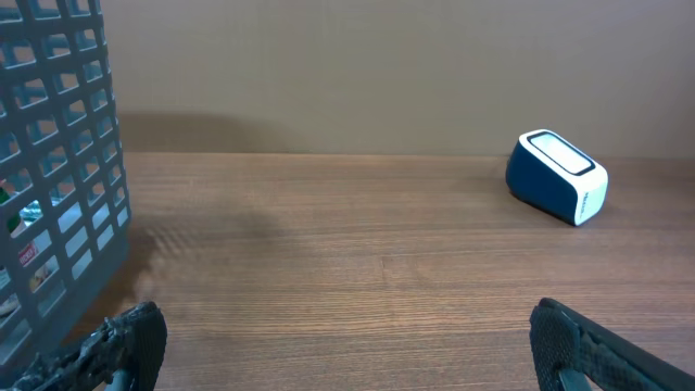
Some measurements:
forward TCP travel left to the basket at column 59, row 206 - 14.4 centimeters
the basket at column 59, row 206 side relative to gripper (left/right) - left
